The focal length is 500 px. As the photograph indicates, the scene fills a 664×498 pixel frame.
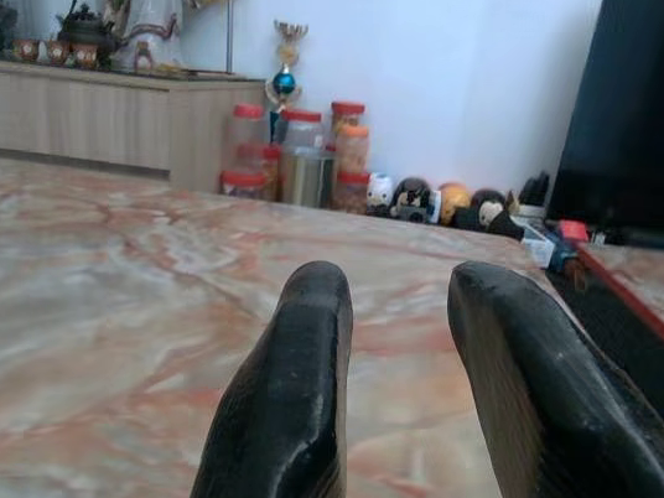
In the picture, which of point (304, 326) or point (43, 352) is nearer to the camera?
point (304, 326)

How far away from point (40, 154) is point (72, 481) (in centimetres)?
90.8

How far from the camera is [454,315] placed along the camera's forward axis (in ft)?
0.340

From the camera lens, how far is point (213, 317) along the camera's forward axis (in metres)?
0.432

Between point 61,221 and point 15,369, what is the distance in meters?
0.333

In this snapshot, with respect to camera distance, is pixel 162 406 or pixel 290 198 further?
pixel 290 198

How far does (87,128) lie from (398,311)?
764mm

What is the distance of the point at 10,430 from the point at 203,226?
1.320 feet

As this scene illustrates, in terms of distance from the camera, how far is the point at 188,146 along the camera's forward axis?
1.006 metres

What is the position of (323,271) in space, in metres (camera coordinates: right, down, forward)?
(-0.001, 0.004, 0.095)

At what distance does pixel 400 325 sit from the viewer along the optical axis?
1.498 ft

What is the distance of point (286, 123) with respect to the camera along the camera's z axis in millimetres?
1353

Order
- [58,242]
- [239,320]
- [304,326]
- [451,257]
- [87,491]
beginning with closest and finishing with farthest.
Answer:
[304,326] < [87,491] < [239,320] < [58,242] < [451,257]

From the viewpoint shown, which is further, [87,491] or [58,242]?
[58,242]

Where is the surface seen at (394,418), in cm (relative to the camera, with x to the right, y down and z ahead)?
(4.2, 11.2, 33.0)

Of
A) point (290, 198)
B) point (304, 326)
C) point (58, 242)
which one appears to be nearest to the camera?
point (304, 326)

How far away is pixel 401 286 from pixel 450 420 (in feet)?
0.725

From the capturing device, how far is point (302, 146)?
1.335 metres

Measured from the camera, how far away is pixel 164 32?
122.7cm

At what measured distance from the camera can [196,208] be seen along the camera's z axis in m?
0.755

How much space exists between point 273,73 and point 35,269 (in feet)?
3.409

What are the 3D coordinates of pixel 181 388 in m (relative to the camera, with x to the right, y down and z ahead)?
(-0.101, 0.093, 0.337)

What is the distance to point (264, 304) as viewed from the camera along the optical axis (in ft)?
1.532
